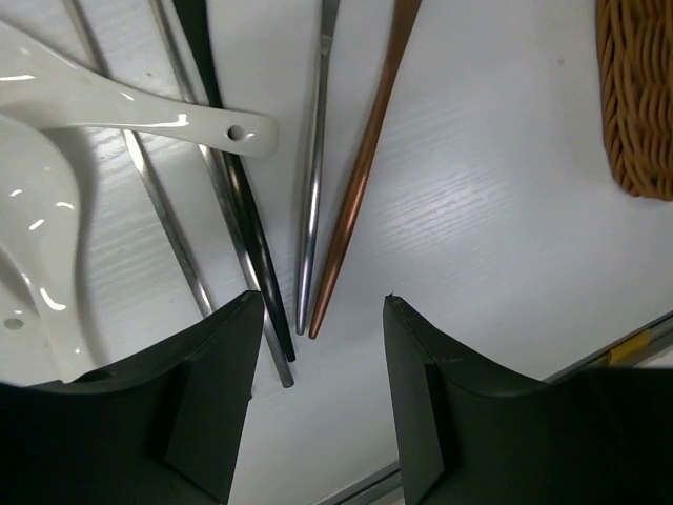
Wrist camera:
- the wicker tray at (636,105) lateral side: right
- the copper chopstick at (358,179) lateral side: right
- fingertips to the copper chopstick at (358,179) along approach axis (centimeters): 7
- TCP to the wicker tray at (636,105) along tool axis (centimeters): 11
